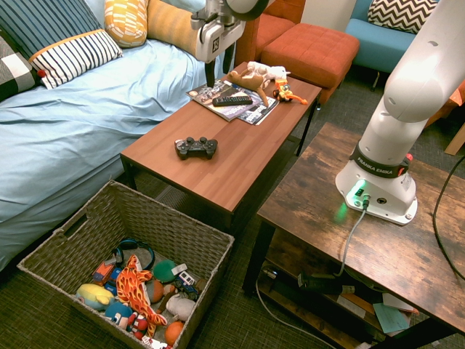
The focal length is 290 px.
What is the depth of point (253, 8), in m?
0.533
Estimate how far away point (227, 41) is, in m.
0.732
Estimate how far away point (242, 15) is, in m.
0.551
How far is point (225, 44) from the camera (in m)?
0.733
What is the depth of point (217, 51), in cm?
71.1
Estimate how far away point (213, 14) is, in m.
0.656
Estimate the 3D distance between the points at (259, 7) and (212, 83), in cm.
28.0
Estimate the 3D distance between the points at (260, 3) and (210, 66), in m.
0.242
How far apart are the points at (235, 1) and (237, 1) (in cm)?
0.3
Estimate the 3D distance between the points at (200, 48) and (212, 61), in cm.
6.0
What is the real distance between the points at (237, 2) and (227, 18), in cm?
13.8
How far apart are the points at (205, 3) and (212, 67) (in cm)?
14.5
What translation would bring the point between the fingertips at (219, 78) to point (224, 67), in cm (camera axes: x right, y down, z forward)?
1.4, -3.9, 1.4
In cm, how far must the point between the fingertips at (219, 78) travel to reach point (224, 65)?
4.6
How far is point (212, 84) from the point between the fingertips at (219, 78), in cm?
4.9
